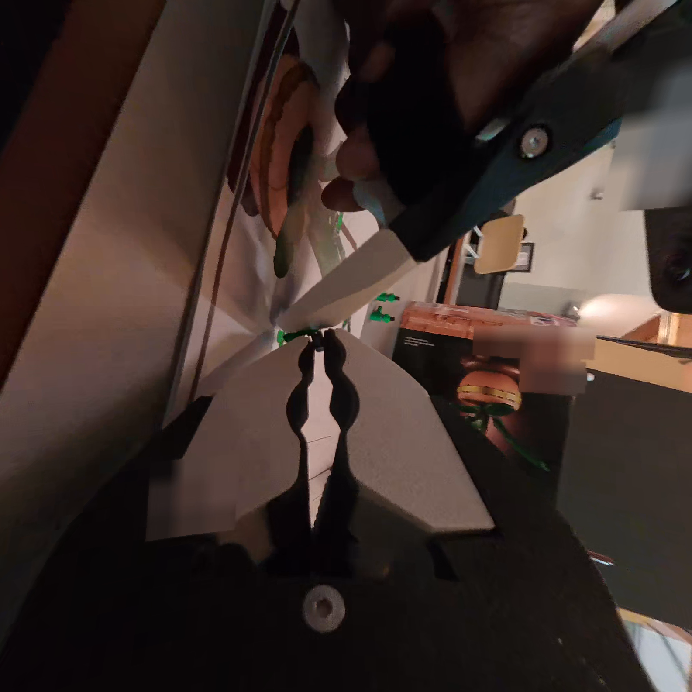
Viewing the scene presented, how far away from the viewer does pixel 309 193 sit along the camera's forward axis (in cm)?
14.9

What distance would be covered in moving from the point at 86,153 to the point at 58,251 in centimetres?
2.0

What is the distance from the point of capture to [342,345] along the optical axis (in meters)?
0.115

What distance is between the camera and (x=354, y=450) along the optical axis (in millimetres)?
77

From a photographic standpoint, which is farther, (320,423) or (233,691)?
(320,423)

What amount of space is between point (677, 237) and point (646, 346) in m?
1.310

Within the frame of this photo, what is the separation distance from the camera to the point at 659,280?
148 mm

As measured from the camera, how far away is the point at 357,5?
11.7 cm

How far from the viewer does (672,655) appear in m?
3.272

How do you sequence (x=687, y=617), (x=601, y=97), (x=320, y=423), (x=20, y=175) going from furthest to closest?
(x=687, y=617)
(x=320, y=423)
(x=601, y=97)
(x=20, y=175)

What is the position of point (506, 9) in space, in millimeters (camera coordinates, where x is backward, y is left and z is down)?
(-93, -38, -80)

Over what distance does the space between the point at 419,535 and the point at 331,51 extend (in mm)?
168

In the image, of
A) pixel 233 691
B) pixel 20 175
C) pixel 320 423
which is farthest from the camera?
pixel 320 423

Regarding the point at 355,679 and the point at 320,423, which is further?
the point at 320,423

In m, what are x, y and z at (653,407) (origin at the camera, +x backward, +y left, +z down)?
(-0.490, -0.404, 0.086)

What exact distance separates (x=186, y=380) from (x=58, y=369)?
0.036 m

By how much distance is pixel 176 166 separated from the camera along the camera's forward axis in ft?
0.279

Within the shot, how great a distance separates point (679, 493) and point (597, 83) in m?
0.581

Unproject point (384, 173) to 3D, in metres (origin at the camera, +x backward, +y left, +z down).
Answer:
(-0.107, -0.010, -0.050)

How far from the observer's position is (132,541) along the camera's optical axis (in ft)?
0.186

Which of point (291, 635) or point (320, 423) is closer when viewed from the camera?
point (291, 635)

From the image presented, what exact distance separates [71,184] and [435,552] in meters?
0.095

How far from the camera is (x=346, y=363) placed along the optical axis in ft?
0.352
